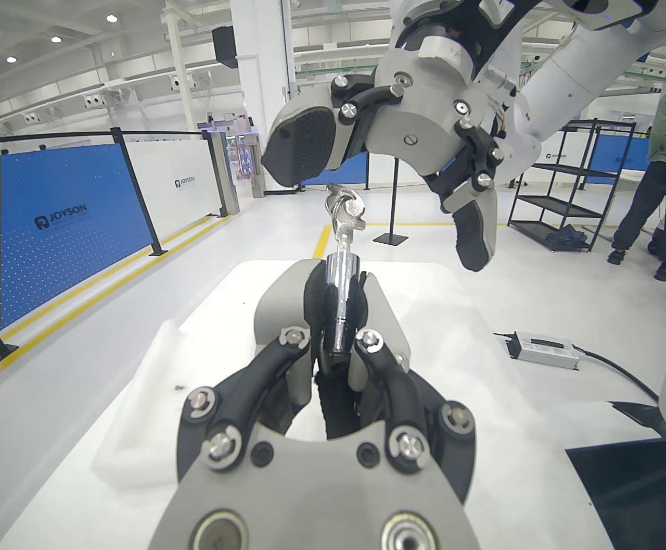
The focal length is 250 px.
- does pixel (420, 316) sit further than 300 mm away from the lens
- Yep.
- Find the distance between pixel (328, 250) and the camera. (in millimeters)
- 2425 mm.
- Tell me the distance between pixel (435, 179) and pixel (118, 453). (in millimeters)
- 401 mm.
- Give me the depth of pixel (310, 20). (in millimeters)
- 4363 mm.
